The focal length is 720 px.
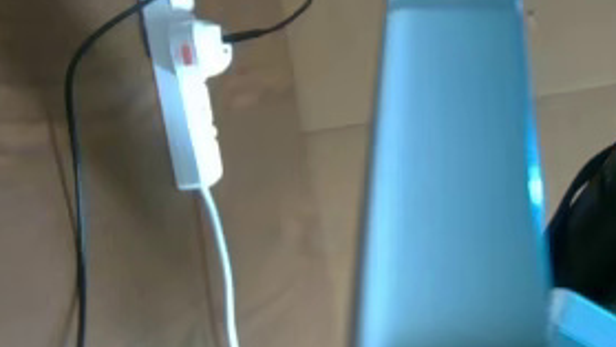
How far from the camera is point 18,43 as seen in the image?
51.0cm

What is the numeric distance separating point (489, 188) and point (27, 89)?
490mm

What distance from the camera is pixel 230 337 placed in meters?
0.738

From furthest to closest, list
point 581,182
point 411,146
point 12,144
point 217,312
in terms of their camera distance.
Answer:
point 217,312 → point 12,144 → point 581,182 → point 411,146

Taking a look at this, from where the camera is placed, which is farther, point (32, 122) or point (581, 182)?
point (32, 122)

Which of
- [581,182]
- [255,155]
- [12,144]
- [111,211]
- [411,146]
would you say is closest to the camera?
[411,146]

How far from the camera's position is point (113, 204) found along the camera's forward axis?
59.4cm

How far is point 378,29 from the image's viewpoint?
104.5 cm

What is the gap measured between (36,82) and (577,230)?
15.12 inches

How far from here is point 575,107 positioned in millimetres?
965

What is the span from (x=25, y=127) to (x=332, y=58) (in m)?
0.627

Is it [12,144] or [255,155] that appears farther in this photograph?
[255,155]

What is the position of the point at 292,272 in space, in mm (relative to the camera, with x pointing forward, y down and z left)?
(976, 129, 15)

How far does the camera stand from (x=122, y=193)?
609 millimetres

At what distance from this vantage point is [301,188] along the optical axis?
3.466 feet

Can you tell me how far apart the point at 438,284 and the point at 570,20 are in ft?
3.193

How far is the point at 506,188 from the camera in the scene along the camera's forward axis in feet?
0.227

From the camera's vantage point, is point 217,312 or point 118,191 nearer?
point 118,191

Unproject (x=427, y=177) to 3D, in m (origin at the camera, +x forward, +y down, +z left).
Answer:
(0.071, 0.000, -0.012)

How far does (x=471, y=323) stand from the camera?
0.062 m

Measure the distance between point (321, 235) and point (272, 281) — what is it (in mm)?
238

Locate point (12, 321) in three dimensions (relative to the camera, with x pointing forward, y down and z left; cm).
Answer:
(47.6, 8.7, 17.3)

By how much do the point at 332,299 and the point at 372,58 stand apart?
1.227 ft
